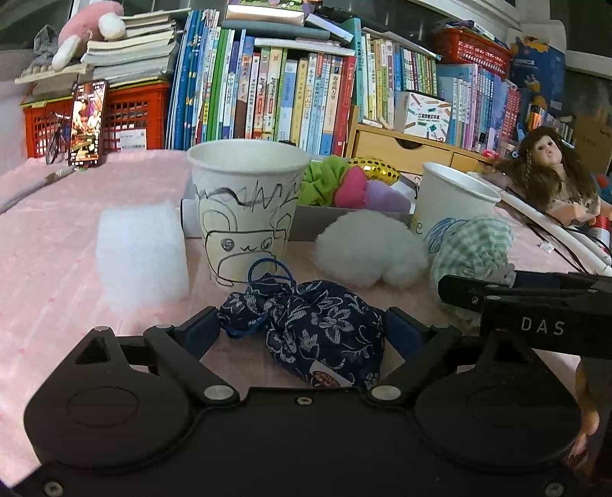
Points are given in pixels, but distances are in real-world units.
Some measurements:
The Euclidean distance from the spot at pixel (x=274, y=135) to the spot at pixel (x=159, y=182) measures 294mm.
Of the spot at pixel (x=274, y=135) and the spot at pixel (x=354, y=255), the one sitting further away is the spot at pixel (x=274, y=135).
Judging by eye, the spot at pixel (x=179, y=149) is 502mm from the camera.
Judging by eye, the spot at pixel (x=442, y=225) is 211mm from the camera.
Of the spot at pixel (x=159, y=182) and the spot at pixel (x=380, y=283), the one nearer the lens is the spot at pixel (x=380, y=283).
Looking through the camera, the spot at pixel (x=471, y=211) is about 196mm away.
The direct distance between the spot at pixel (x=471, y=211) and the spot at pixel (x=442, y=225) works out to 27mm.
